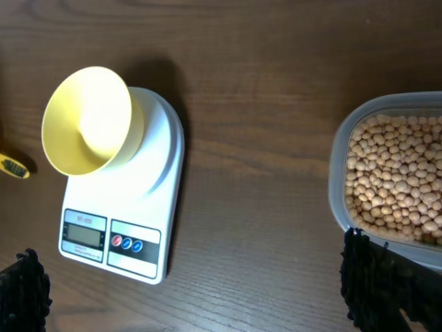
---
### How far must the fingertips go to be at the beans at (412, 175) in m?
Looks like 0.215 meters.

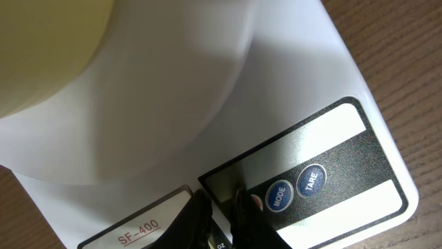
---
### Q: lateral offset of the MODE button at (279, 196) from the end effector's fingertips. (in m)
For the MODE button at (279, 196): 0.025 meters right.

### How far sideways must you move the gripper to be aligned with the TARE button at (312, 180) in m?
Close to 0.037 meters right.

